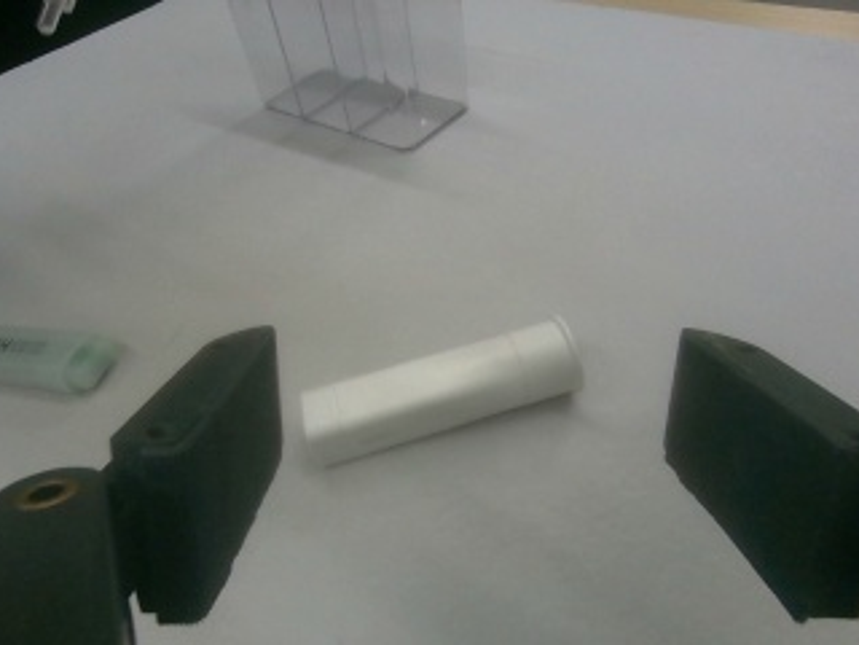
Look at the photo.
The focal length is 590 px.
What's the minimum gripper opening that fits around the white plastic tube at (385, 409)? I need it in centimetres. Answer: 2.4 centimeters
distance camera the white plastic tube at (385, 409)
I need it in centimetres. Answer: 18.1 centimeters
Report the longest visible dimension of the white plastic tube at (385, 409). I need it in centimetres. Answer: 8.8 centimeters
